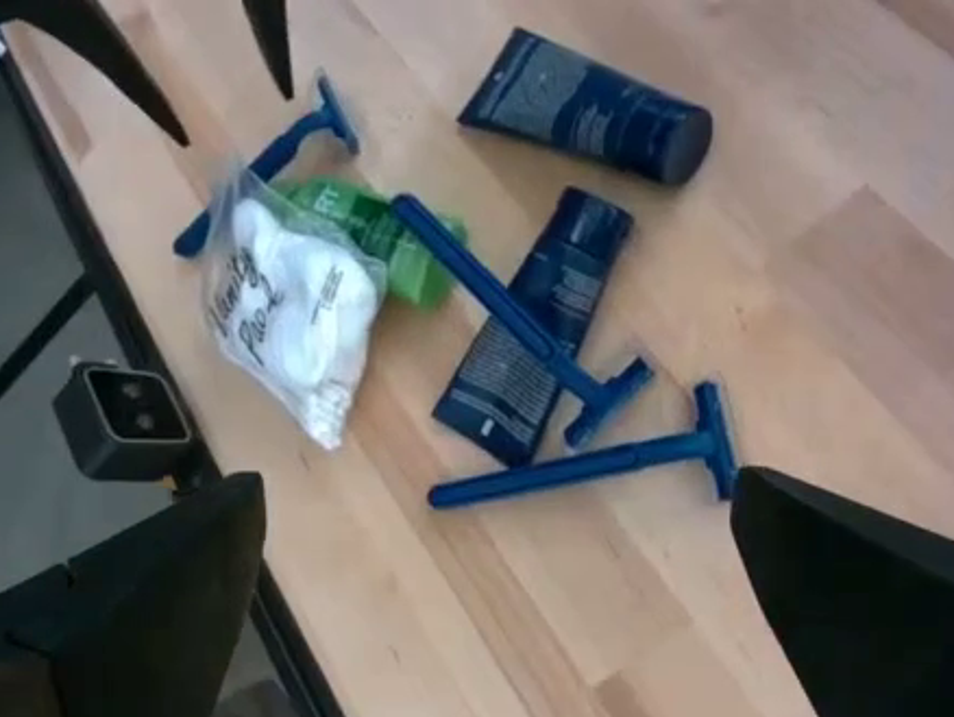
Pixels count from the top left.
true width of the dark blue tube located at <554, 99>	3 cm
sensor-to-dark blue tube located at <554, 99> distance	27 cm
